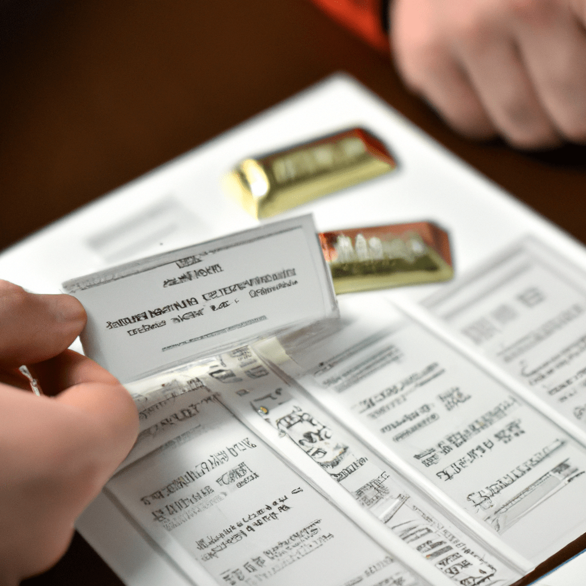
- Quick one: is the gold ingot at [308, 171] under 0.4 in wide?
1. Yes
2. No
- 2
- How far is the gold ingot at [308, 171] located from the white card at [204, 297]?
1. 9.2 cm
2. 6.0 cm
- 1
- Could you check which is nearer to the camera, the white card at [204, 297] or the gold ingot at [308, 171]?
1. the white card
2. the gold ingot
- 1
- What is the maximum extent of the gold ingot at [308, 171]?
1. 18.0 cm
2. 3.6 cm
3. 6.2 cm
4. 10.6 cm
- 3
